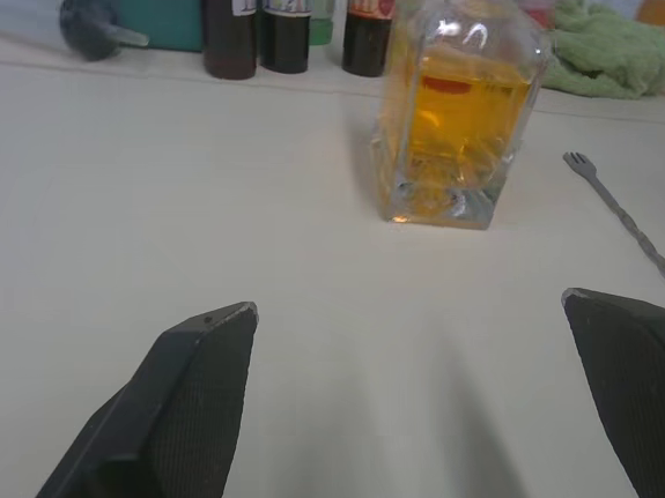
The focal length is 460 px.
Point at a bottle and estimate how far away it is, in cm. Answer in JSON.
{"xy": [229, 20], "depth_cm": 30.3}
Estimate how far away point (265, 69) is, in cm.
35.2
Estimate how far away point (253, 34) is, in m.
0.322
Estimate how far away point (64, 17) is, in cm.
29.2
